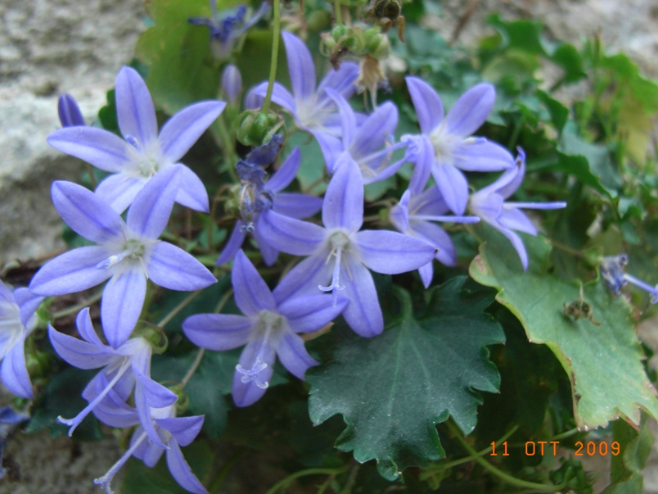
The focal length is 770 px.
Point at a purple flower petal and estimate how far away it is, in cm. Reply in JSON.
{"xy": [92, 147], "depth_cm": 15.8}
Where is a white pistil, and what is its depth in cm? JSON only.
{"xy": [335, 276], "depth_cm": 15.1}
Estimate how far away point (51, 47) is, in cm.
22.1
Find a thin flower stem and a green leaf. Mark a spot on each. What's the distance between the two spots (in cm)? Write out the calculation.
Thin flower stem: pixel (77, 306), depth ≈ 17.5 cm
Green leaf: pixel (407, 378), depth ≈ 16.2 cm
Difference in the image plane ≈ 7.5 cm
Depth difference = 17.5 - 16.2 = 1.3 cm
Total distance = sqrt(difference in the image plane^2 + depth difference^2) = sqrt(7.5^2 + 1.3^2) = 7.6 cm
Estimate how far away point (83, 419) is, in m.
0.17
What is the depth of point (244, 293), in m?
0.15
